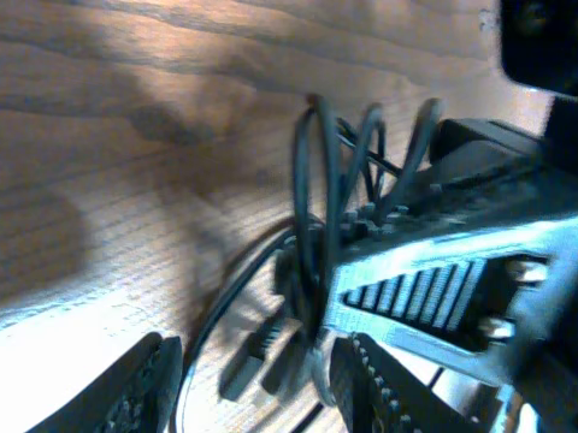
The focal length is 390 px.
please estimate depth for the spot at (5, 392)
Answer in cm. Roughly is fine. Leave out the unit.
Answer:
9
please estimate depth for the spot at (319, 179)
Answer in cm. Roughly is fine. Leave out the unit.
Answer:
18
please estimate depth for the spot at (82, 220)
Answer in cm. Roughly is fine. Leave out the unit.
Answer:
10
